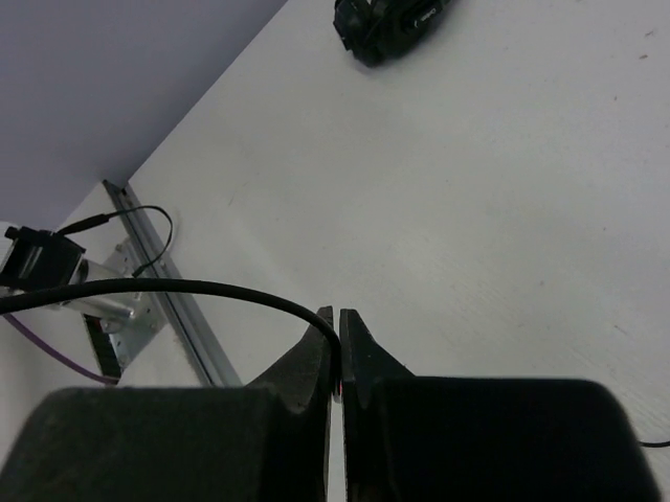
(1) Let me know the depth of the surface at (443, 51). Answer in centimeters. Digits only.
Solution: 48.6
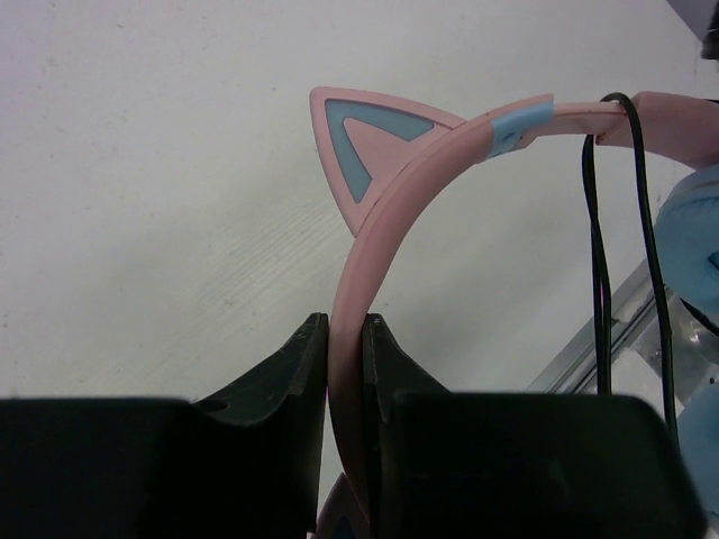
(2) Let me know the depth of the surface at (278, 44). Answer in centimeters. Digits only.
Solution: 37.7
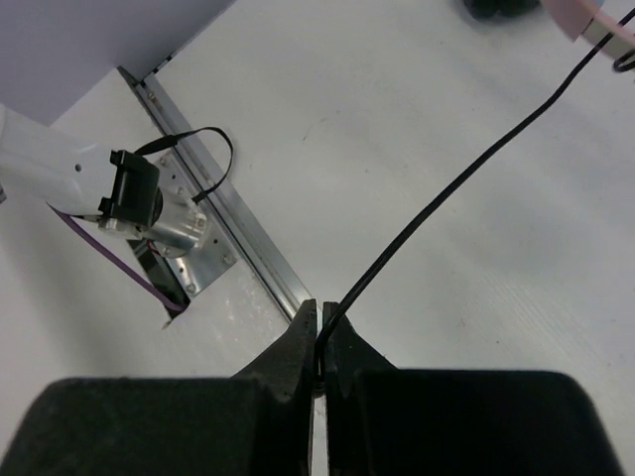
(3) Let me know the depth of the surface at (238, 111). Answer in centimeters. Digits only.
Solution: 54.6
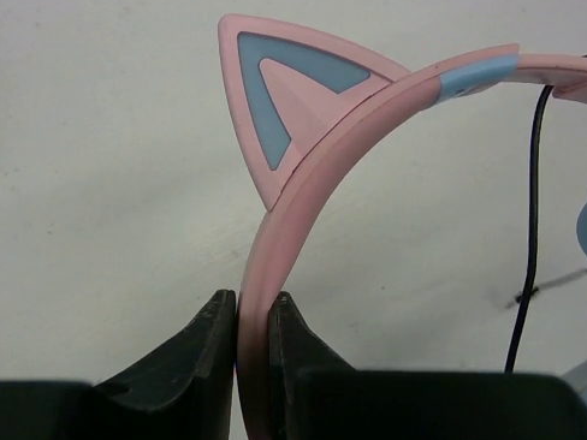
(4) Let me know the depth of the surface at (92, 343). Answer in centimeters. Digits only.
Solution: 34.0
